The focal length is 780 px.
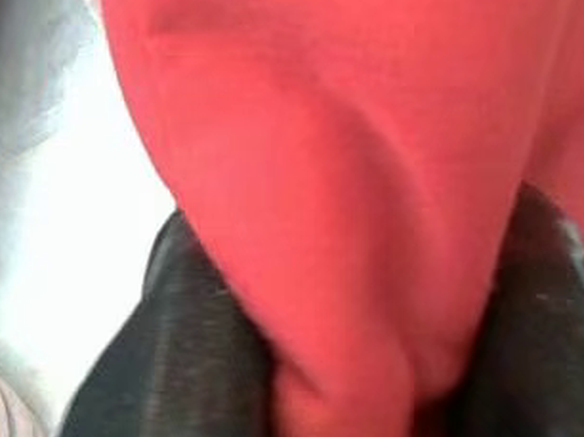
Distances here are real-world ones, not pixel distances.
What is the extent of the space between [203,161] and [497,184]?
23 millimetres

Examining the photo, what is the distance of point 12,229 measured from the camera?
775 millimetres

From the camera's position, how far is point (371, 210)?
59 mm

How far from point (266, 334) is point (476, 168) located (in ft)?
0.067

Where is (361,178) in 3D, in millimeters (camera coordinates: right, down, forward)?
(5, -3, 59)

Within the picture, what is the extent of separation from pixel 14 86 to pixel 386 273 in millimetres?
816

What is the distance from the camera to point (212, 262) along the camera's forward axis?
6.3 cm

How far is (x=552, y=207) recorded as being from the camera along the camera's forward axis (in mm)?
74

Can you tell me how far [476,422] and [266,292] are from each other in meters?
0.020

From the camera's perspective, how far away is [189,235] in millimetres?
68

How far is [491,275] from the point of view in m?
0.064

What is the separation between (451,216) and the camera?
60 mm

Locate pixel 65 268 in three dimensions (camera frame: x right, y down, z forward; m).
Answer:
(-0.216, 0.047, 0.752)

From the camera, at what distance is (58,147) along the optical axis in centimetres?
78.2

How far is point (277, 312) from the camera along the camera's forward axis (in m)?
0.059

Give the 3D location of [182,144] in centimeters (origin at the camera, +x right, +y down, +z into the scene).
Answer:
(-0.9, -0.6, 6.2)

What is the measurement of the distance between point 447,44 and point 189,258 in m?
0.027
